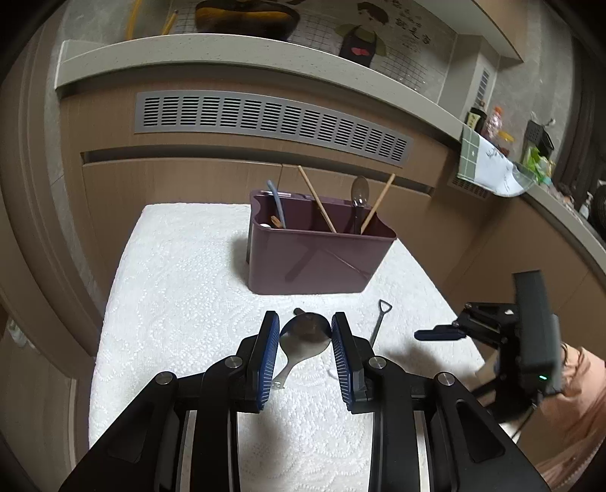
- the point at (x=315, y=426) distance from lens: 18.2 cm
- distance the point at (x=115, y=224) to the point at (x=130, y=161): 16.0 cm
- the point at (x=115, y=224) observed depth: 40.0 cm
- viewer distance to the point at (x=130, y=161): 33.4 cm
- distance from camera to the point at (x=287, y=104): 36.0 cm
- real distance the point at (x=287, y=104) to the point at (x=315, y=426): 47.8 cm
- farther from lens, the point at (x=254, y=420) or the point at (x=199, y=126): The point at (x=199, y=126)
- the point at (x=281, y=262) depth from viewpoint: 26.8 cm
